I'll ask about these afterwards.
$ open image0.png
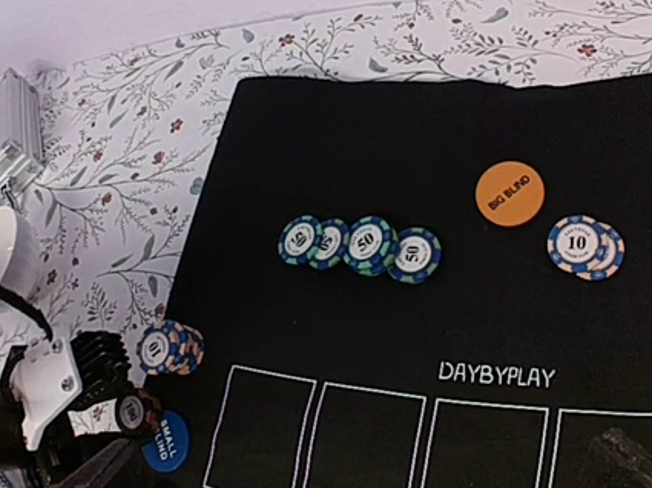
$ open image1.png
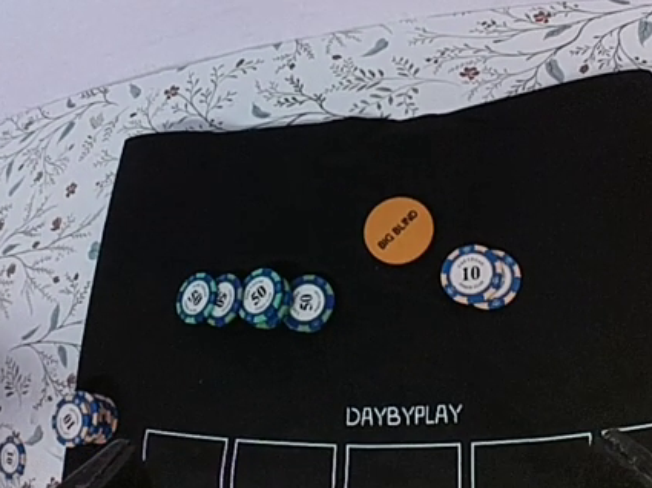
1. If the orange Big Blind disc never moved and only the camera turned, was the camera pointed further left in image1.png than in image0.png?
No.
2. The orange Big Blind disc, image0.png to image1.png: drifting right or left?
Left.
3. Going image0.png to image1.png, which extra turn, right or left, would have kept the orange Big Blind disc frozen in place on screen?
Left.
